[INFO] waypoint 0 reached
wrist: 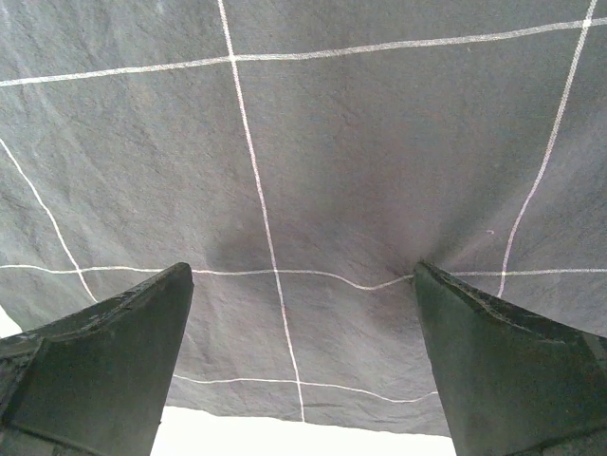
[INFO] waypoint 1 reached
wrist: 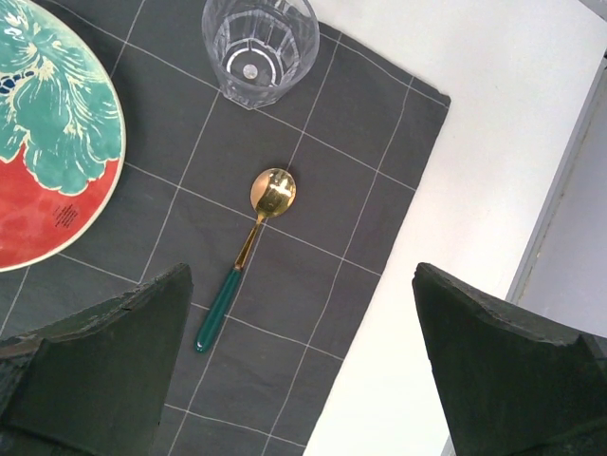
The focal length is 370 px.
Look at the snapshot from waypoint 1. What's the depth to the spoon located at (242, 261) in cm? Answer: 35.3
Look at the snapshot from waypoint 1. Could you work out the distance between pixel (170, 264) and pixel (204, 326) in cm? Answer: 6.5
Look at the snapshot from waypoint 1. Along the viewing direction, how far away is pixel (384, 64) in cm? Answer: 37.9
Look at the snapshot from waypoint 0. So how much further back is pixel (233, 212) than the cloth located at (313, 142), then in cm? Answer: 2.3
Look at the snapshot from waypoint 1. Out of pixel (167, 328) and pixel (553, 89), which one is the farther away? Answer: pixel (553, 89)
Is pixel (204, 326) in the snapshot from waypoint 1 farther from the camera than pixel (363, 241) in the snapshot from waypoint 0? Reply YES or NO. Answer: YES
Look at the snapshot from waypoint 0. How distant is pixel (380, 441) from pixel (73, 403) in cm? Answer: 22.5
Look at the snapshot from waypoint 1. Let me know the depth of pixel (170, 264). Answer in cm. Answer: 33.9
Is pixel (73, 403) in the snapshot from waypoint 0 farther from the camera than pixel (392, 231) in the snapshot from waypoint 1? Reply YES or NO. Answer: NO
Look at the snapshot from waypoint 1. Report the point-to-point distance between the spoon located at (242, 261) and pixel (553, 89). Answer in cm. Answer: 41.4
